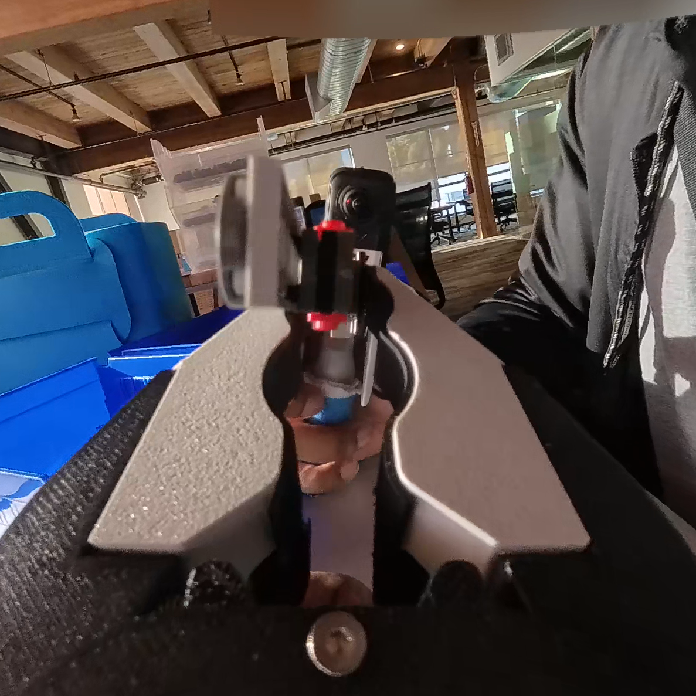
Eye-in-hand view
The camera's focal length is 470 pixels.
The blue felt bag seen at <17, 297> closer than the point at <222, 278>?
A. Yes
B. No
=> B
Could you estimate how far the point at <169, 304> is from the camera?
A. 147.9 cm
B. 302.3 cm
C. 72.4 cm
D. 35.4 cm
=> C
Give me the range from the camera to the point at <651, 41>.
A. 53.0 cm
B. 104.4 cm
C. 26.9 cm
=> C
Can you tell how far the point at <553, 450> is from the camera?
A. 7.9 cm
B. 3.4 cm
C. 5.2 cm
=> A
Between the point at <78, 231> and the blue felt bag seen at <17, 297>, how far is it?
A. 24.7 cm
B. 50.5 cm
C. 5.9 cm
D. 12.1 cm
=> D
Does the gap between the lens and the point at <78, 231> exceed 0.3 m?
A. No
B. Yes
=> B
